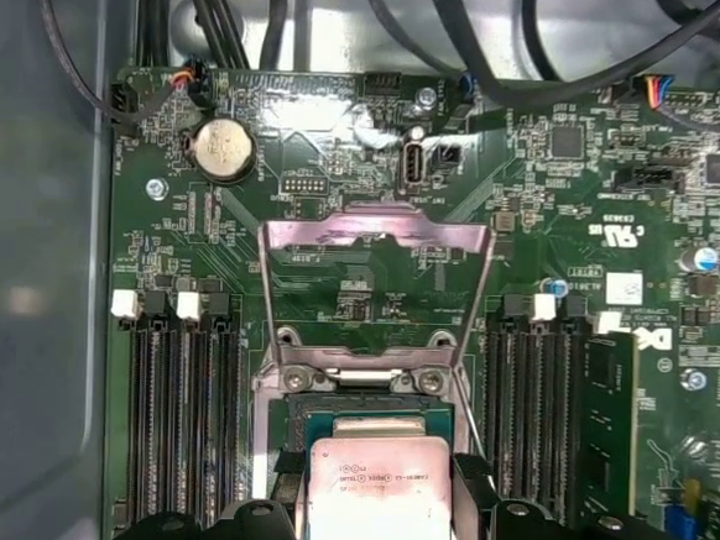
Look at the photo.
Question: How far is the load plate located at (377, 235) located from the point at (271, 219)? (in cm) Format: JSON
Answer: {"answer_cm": 3.8}

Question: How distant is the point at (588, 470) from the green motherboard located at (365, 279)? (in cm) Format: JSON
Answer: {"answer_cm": 10.0}

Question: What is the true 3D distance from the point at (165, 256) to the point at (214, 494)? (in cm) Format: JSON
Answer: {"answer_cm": 8.6}

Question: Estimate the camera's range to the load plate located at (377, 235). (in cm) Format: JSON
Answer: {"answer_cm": 17.6}

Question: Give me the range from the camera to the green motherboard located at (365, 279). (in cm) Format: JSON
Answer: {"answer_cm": 17.6}

